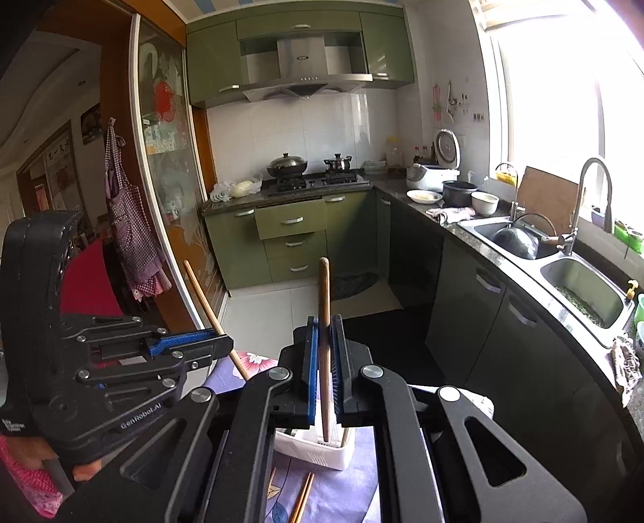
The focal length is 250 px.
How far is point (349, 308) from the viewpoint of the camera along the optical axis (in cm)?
178.9

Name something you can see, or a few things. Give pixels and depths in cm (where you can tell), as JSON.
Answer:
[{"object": "red chair", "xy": [87, 282]}, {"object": "white utensil holder", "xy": [318, 451], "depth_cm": 25.5}]

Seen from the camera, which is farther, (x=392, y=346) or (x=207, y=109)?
(x=207, y=109)

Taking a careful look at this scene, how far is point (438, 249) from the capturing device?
1.037 metres

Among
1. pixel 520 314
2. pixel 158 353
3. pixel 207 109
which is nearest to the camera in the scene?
pixel 158 353

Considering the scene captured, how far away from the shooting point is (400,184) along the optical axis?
65.64 inches

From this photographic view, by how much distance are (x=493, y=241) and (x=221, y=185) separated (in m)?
1.892

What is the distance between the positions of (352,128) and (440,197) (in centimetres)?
123.0

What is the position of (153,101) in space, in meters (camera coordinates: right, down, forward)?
(-0.948, -0.937, 0.935)

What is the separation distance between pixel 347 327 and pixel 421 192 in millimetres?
972

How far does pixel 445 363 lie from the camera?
3.557ft

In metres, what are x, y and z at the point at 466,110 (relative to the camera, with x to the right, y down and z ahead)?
(0.954, -1.011, 1.166)

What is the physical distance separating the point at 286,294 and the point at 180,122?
1594 mm

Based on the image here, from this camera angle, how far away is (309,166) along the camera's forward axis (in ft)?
6.905

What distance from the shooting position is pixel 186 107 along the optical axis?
4.498ft

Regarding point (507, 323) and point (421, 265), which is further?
point (421, 265)

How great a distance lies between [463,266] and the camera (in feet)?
2.792

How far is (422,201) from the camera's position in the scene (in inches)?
47.83
